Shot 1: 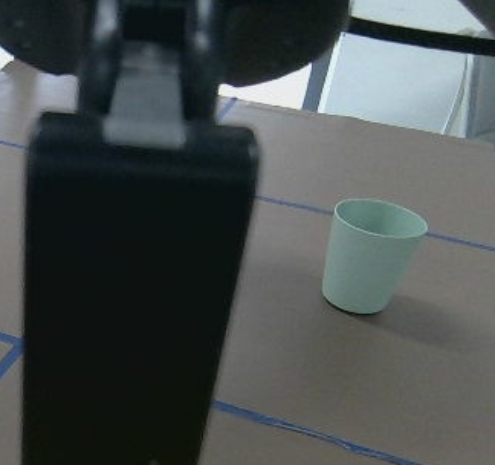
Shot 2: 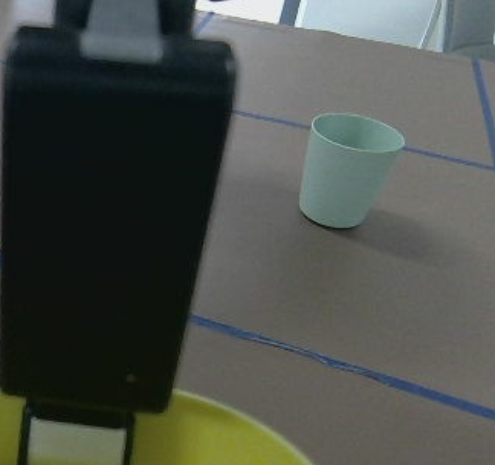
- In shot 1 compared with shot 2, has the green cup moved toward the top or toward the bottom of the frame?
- Toward the bottom
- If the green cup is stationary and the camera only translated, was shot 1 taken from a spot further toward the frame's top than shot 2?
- Yes
